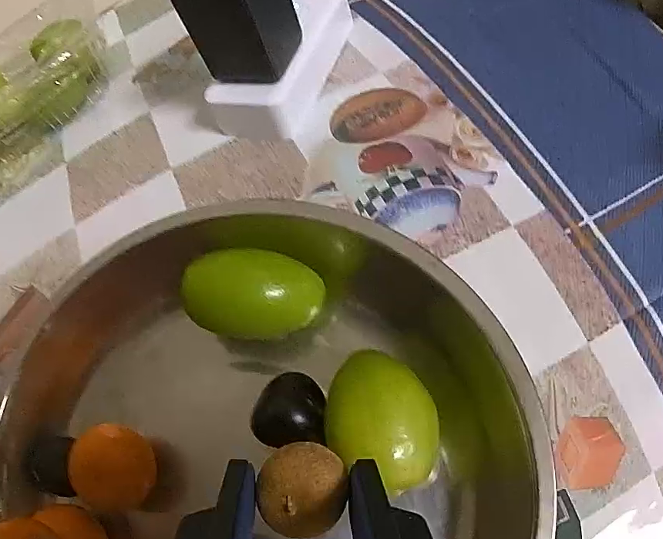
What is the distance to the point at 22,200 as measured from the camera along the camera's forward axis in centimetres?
27.0

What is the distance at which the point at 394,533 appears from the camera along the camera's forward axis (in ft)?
0.271

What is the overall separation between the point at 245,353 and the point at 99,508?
0.299ft

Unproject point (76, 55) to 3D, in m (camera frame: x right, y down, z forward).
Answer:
(-0.165, -0.152, 0.263)

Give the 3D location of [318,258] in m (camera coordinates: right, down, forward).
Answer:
(-0.005, -0.004, 0.193)

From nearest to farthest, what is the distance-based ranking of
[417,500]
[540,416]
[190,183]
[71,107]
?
[540,416]
[417,500]
[190,183]
[71,107]

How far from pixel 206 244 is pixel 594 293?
0.559 feet

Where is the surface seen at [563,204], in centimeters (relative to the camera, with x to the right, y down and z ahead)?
(11.1, -3.5, 20.8)

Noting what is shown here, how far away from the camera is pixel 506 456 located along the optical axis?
0.146 meters

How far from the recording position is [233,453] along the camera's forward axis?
180mm

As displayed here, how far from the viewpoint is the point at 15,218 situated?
265 millimetres

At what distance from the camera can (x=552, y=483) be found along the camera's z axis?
0.128 m

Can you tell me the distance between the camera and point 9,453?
0.168m

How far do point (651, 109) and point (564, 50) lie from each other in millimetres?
66

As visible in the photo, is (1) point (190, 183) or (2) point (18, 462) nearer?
(2) point (18, 462)

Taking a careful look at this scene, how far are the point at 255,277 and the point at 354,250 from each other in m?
0.040

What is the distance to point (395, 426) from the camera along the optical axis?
0.144m

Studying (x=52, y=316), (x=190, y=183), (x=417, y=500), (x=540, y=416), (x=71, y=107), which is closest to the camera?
(x=540, y=416)

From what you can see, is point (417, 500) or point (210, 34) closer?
point (417, 500)

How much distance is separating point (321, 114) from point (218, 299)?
0.428 ft

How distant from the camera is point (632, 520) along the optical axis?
14.1cm

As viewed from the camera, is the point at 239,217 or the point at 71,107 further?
the point at 71,107

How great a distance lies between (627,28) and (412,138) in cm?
21.3
